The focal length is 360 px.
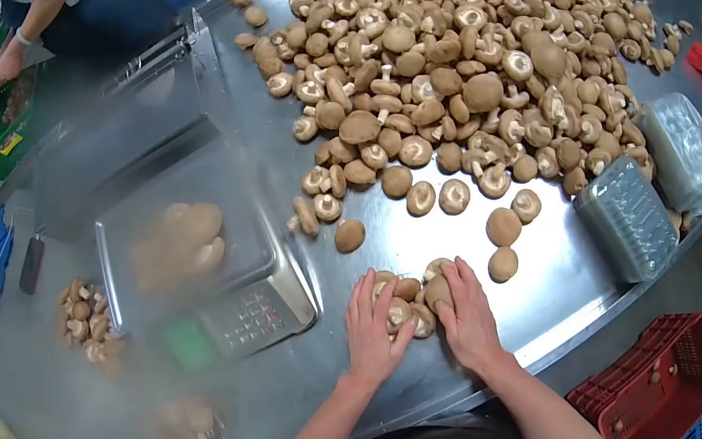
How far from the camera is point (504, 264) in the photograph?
20.17 inches

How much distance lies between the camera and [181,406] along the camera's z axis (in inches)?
22.28

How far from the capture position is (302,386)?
0.55 meters

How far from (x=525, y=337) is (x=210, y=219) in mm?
522

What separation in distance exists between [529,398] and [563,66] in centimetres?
49.5

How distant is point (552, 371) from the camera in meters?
1.14

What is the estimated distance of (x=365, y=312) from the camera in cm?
50.6

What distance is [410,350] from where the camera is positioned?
534 mm

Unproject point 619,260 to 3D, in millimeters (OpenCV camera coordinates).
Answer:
(444, 63, 466)

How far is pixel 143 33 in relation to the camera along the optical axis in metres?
0.81

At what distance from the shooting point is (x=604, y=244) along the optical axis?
1.609 ft

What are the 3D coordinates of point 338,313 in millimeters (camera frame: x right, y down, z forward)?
(-19, 153, 575)

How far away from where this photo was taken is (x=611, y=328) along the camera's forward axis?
4.074 ft

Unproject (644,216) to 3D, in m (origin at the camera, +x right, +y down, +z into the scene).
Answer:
(0.459, -0.008, 0.418)
